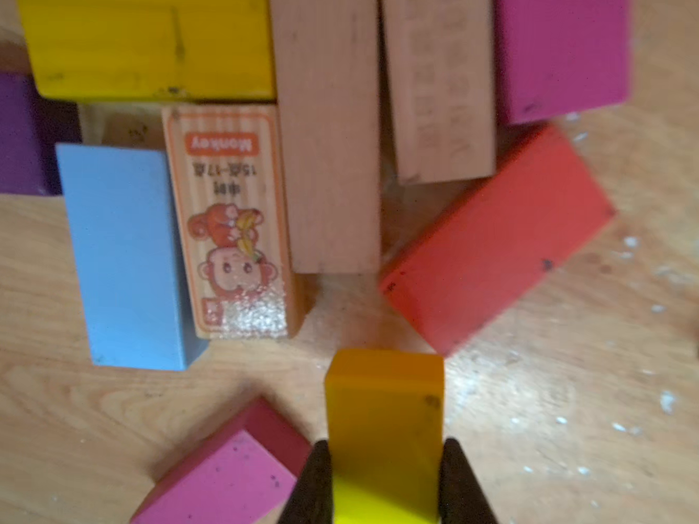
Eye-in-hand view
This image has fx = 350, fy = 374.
foreground pick, the cartoon monkey at x=232, y=226 vs the yellow block at x=384, y=390: the yellow block
depth at the spot at pixel x=86, y=188: 102 mm
depth to the separate pink block at x=218, y=495: 126 mm
dist the cartoon monkey at x=232, y=226 to the separate pink block at x=218, y=495: 88 mm
range the yellow block at x=384, y=390 to the spot at pixel x=361, y=327: 40 mm
